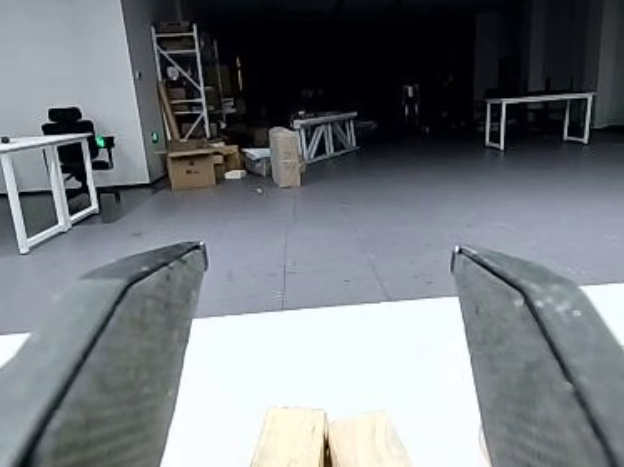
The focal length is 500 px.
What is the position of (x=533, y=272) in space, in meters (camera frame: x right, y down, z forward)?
(0.033, 0.006, 0.074)

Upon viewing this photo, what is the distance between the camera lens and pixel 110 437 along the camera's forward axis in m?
0.07

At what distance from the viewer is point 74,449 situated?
0.189 ft

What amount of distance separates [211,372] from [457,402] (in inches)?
6.93

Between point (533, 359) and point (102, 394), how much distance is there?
55 mm

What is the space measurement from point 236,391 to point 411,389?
11.9 cm

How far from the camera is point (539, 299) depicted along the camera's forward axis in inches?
2.68

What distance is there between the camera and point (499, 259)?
0.265 feet

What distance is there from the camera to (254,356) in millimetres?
392

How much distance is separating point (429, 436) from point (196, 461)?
132 mm

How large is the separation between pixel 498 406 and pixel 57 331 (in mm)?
63

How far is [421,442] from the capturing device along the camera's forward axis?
0.28 metres

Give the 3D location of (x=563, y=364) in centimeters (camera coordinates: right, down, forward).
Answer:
(3.0, 1.6, 5.9)

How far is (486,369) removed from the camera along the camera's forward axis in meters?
0.08

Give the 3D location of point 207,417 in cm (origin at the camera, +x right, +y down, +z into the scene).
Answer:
(-6.5, 11.6, 32.1)

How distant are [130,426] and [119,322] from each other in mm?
14

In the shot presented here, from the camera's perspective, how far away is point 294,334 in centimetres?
41.9

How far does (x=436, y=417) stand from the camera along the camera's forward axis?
29.9 cm
